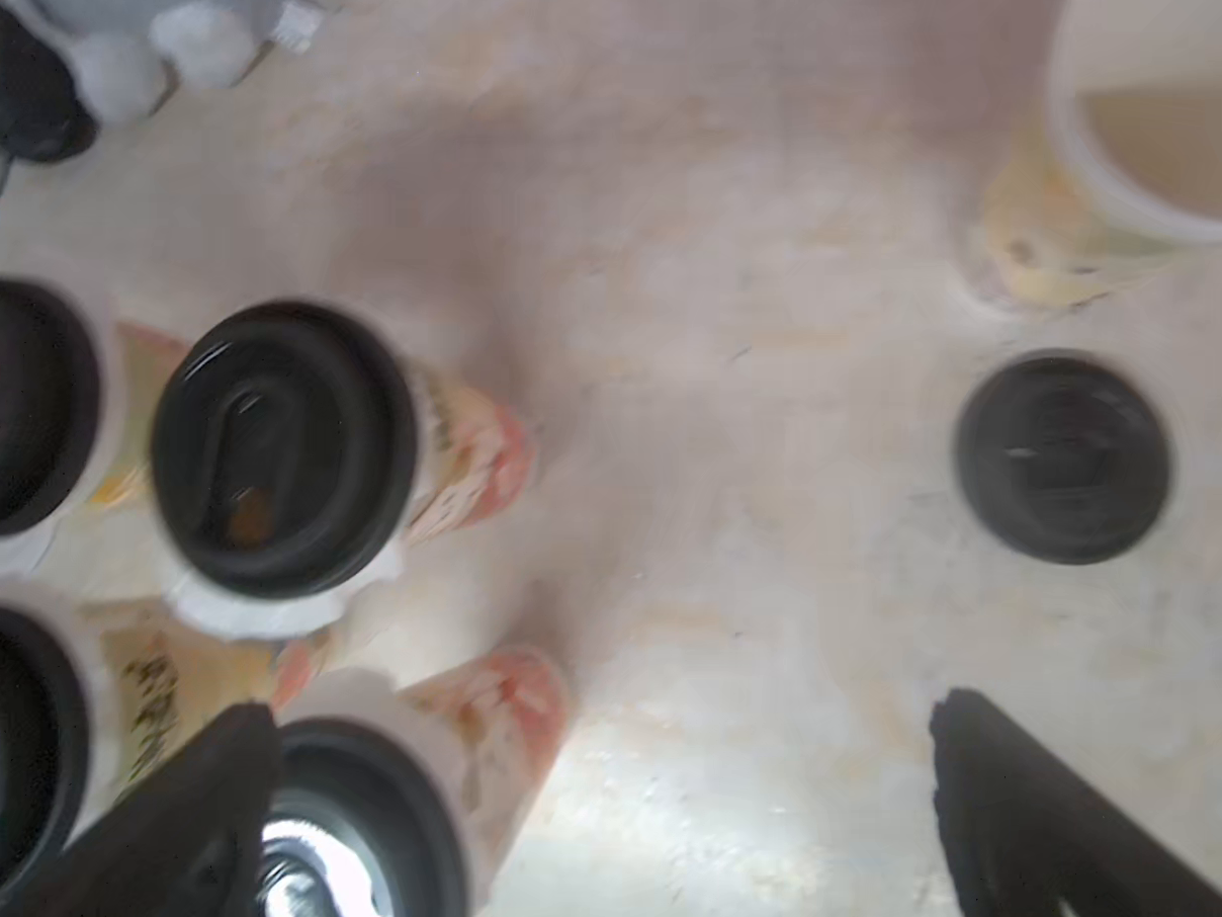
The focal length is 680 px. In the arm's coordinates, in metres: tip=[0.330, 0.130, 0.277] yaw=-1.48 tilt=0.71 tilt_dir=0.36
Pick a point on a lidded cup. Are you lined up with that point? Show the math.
Lidded cup: pixel (353, 857)
Where the gripper would land if lowered vertically: (714, 595)
Gap right in the image: about -0.087 m
Gap up in the image: about -0.053 m
Image right, in the arm's axes = (cos(yaw), sin(yaw)) = (cos(-1.48), sin(-1.48)) = (0.091, -0.996)
Image up, in the arm's axes = (-sin(yaw), cos(yaw)) = (0.996, 0.091)
Move = gap right * image right + gap up * image up = -0.087 * (0.091, -0.996) + (-0.053) * (0.996, 0.091) = (-0.061, 0.082) m
Goal = tip + move = (0.330, 0.130) + (-0.061, 0.082) = (0.269, 0.212) m
Length of the move = sqrt((-0.061)^2 + 0.082^2) = 0.102 m
Lined up (within 0.02 m)? 0.102 >= 0.02, so no
